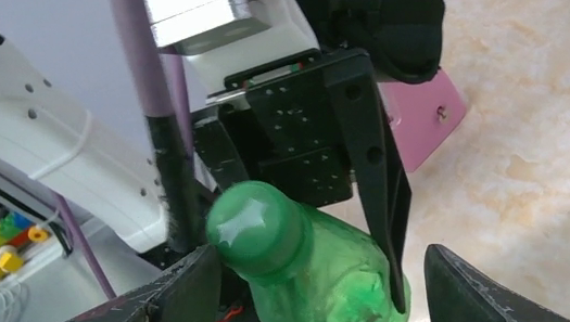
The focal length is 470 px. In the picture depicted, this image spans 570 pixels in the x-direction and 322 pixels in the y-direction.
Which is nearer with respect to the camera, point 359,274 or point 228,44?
point 359,274

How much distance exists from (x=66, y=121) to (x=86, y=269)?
41.9 cm

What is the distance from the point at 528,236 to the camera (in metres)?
0.406

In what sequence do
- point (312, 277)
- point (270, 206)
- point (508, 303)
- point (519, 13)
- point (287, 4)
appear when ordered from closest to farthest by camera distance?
1. point (508, 303)
2. point (270, 206)
3. point (312, 277)
4. point (287, 4)
5. point (519, 13)

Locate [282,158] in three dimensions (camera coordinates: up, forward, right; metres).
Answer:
(0.001, 0.254, 0.000)

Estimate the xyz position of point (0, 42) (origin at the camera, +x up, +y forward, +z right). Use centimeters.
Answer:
(8.0, 34.3, -19.1)

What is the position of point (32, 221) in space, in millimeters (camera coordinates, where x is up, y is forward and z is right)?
(-95, 763, -388)

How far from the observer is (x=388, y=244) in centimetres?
22.1

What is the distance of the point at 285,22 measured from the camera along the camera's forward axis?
211 mm

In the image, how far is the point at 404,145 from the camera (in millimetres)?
501

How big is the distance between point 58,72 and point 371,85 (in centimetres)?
57.1

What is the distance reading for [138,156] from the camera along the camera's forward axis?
0.415 m

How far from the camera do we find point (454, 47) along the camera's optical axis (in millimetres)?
613

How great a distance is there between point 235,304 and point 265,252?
1.271ft

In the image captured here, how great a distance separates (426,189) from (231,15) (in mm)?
371

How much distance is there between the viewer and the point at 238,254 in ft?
0.484

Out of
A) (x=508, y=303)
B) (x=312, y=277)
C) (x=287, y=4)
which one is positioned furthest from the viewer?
(x=287, y=4)

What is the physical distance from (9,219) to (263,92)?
76.0 cm

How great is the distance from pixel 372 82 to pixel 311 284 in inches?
3.67

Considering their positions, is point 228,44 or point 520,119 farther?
point 520,119

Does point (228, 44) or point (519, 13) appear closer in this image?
point (228, 44)

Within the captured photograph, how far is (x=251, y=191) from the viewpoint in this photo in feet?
0.509

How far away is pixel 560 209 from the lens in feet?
1.329
